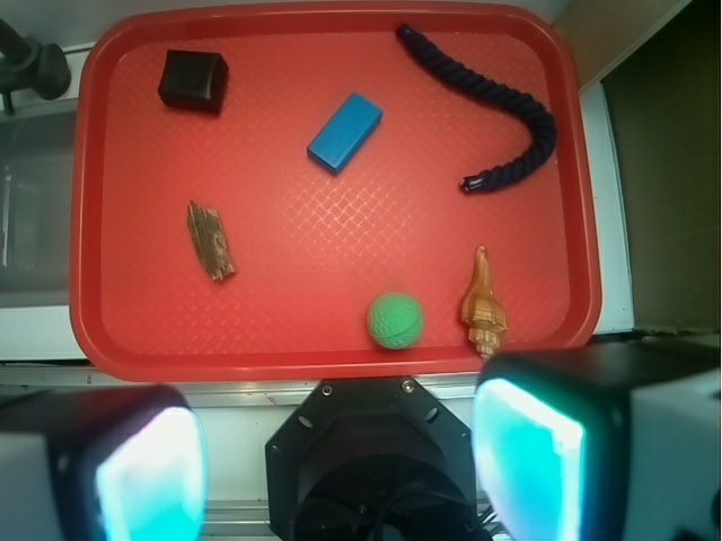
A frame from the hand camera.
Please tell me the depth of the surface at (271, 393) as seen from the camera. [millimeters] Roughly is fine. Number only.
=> 281
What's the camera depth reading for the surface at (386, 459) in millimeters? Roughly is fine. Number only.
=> 206
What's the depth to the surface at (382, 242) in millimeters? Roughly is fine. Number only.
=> 297
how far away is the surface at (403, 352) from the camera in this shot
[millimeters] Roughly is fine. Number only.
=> 286
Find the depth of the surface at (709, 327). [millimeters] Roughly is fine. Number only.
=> 237
